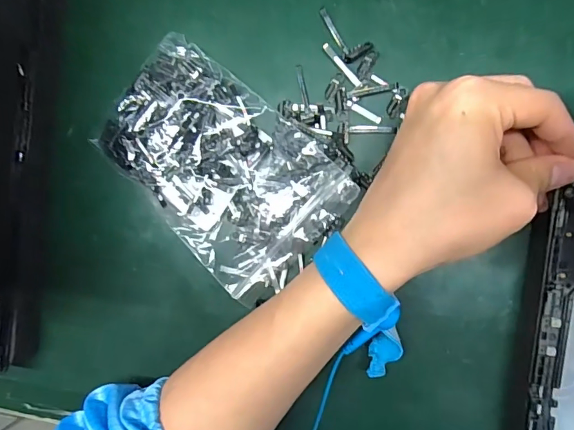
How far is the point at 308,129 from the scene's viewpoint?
26.7 cm

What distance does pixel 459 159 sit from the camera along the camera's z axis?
0.20 metres

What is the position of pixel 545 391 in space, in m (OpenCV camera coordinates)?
(0.138, 0.095, 0.237)

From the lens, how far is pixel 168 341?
29.1cm

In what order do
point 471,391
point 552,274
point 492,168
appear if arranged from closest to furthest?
point 492,168, point 552,274, point 471,391

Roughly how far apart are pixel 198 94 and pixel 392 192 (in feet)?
0.43

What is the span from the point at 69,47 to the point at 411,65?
209mm

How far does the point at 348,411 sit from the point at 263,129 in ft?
0.59

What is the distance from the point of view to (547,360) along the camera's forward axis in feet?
0.77

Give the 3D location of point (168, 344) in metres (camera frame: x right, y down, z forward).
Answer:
(-0.079, 0.086, 0.291)

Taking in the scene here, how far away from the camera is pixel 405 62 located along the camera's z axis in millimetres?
266

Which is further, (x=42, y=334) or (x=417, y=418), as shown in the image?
(x=42, y=334)

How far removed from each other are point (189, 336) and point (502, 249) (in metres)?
0.20

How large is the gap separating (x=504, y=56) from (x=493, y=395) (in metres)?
0.20

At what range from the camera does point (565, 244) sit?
0.23 meters

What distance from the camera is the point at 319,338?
0.21 metres

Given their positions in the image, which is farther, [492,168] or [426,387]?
[426,387]

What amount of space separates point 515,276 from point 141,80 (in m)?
0.25

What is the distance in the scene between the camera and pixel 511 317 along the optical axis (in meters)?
0.26

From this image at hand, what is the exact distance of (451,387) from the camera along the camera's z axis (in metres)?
0.27

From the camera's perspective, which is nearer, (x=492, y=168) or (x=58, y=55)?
(x=492, y=168)

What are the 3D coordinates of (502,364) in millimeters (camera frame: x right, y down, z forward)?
(128, 89, 263)

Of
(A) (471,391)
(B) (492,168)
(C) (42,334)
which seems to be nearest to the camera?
(B) (492,168)
